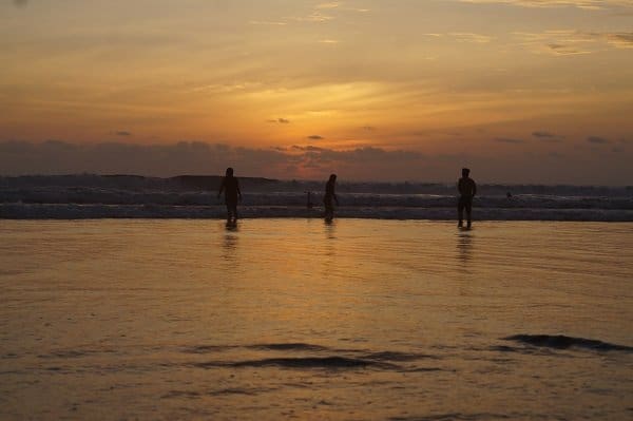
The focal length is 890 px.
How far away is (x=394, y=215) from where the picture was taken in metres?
43.1

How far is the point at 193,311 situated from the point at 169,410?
436 cm

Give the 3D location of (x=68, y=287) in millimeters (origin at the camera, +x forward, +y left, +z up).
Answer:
(12781, 3568, -1106)

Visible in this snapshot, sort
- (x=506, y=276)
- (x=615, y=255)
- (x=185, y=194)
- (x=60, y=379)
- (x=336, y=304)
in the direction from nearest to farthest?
(x=60, y=379) → (x=336, y=304) → (x=506, y=276) → (x=615, y=255) → (x=185, y=194)

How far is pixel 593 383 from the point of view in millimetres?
6945

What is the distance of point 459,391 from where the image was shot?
22.0 feet

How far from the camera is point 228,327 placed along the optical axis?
30.7 ft

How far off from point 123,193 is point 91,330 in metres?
49.4

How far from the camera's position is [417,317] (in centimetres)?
1020

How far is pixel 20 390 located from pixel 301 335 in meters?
3.14

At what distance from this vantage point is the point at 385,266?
1652 centimetres

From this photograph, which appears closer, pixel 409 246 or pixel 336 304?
pixel 336 304

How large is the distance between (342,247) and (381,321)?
1160cm

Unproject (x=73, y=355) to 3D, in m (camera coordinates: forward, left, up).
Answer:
(7.83, 2.14, -1.27)

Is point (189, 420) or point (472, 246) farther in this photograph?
point (472, 246)

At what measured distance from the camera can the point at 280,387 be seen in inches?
268

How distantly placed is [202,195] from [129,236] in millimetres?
32945

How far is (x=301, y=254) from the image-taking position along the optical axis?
19000mm

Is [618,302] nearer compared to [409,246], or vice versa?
[618,302]

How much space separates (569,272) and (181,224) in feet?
63.9

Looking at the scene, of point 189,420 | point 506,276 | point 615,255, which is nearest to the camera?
point 189,420

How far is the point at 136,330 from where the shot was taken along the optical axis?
9.07 meters

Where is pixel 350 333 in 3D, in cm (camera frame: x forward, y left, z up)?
(900, -35, -125)
